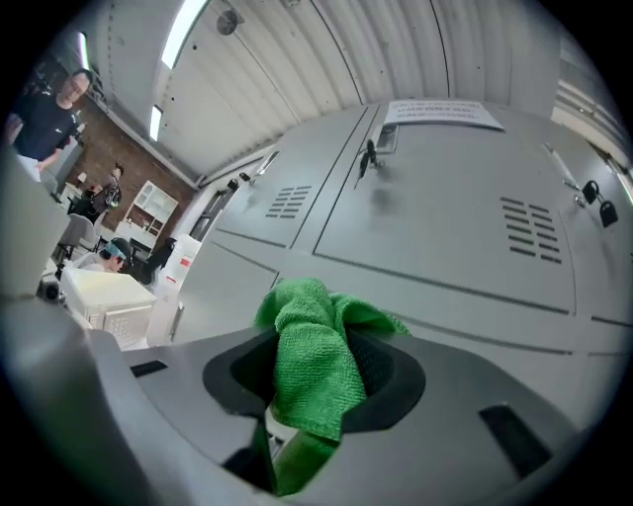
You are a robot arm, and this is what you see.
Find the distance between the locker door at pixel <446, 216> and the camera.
108 millimetres from the camera.
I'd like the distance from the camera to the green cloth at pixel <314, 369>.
Looks like 71 millimetres.
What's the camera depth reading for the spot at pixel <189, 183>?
Maybe 3340 millimetres.
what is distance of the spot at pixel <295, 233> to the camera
Approximately 181 millimetres.
